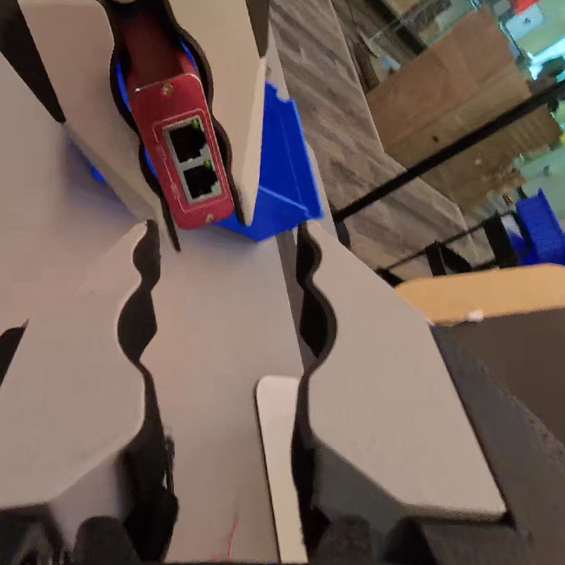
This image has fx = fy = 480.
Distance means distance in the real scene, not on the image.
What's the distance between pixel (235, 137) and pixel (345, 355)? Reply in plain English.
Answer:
Approximately 4 in.
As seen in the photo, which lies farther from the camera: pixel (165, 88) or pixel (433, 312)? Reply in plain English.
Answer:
I'd go with pixel (433, 312).
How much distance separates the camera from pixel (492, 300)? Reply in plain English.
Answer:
Its depth is about 21 in.
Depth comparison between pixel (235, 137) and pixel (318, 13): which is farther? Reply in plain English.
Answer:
The more distant is pixel (318, 13).
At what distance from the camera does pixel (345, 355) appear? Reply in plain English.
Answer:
The depth is 3 in.
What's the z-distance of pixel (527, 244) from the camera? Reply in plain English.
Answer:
Maybe 81 in.
